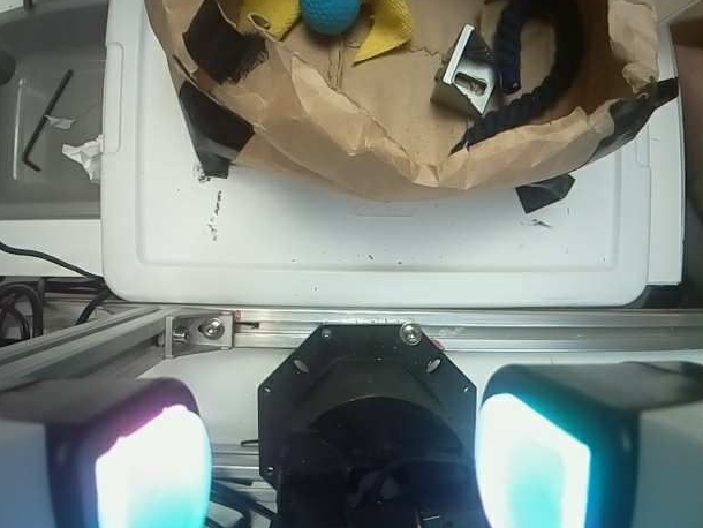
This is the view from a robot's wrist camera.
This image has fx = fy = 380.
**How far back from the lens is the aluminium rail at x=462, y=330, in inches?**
I'd say 11.5in.

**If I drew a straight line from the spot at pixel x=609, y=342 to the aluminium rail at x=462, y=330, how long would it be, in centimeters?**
11.8cm or so.

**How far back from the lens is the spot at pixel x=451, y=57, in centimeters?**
Somewhere near 25.9cm.

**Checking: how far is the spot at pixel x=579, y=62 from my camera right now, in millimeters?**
About 269mm from the camera.

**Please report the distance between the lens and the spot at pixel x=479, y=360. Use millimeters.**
Approximately 293mm.

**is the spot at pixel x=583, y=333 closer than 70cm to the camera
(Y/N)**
Y

